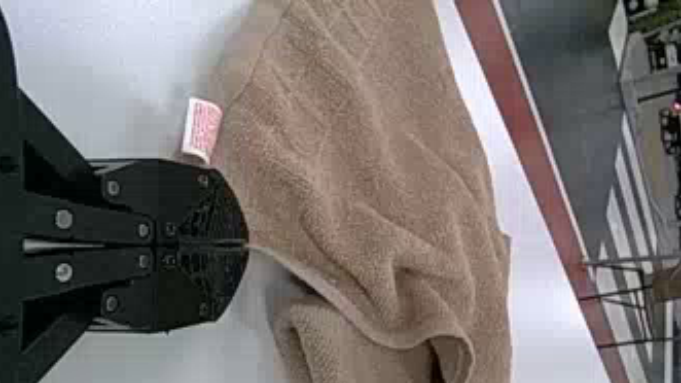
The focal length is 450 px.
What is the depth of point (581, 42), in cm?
448.7
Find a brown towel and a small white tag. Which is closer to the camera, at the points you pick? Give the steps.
Brown towel: pixel (350, 159), depth ≈ 26.1 cm
Small white tag: pixel (204, 112), depth ≈ 19.8 cm
Depths: 19.8 < 26.1
Closer: small white tag
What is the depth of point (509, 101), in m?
2.708
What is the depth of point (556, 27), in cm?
380.2
